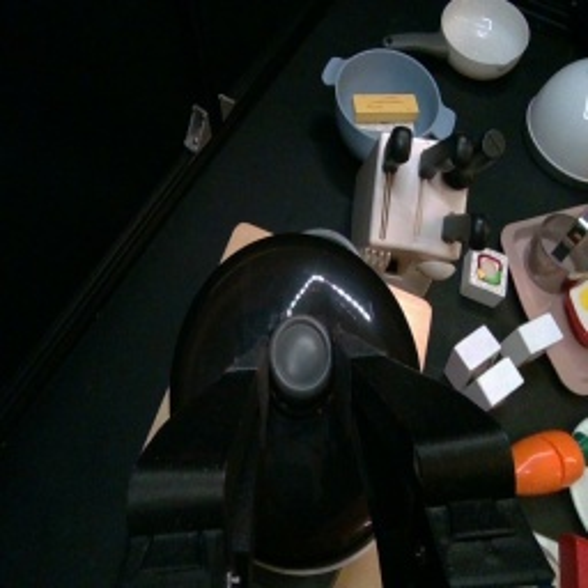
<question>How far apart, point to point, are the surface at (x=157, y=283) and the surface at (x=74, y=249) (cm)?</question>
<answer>7.6 cm</answer>
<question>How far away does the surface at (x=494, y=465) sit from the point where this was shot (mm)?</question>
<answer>72 mm</answer>
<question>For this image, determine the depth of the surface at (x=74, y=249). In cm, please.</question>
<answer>32.8 cm</answer>
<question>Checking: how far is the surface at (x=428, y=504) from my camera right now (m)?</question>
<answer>0.071 m</answer>
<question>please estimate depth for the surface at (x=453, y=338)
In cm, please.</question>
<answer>34.5 cm</answer>
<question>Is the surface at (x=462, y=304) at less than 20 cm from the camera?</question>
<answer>no</answer>
